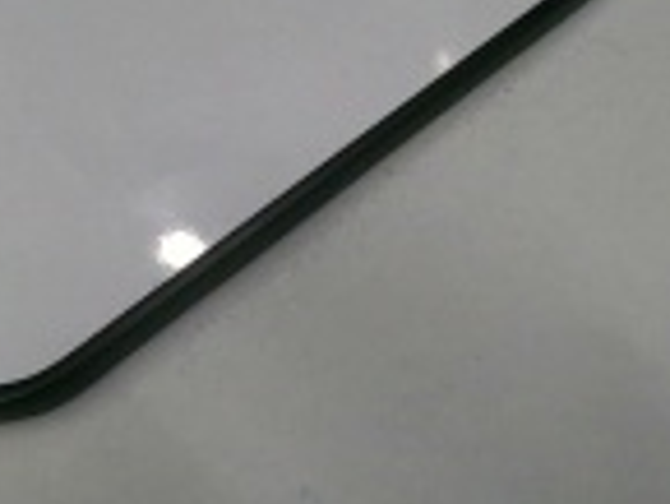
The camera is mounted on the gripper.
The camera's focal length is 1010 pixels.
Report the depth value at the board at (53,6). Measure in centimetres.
20.3 cm
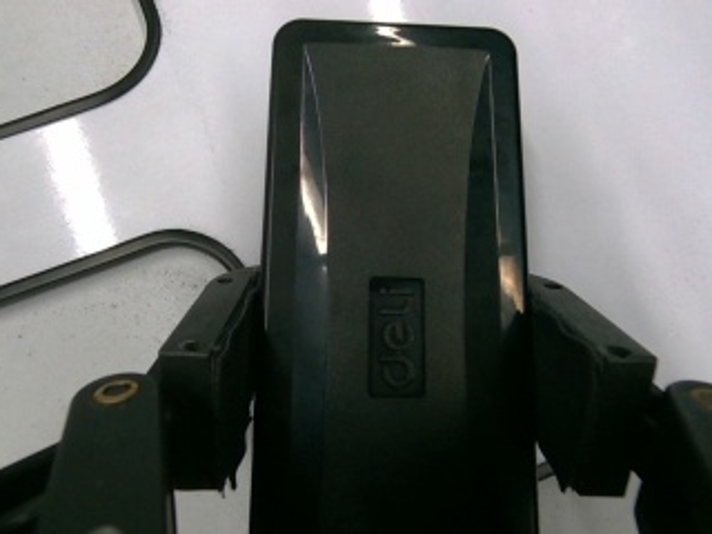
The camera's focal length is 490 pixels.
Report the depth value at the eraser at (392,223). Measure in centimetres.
8.0 cm
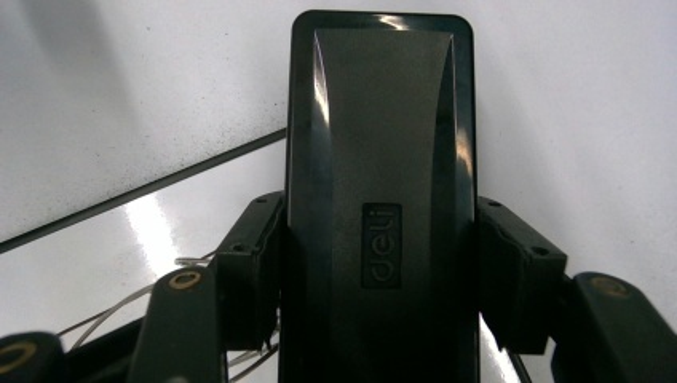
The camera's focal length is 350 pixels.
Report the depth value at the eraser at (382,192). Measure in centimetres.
7.8 cm
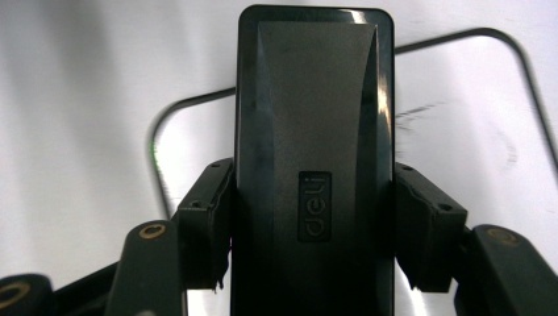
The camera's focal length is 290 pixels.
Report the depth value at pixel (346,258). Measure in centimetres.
7.5 cm
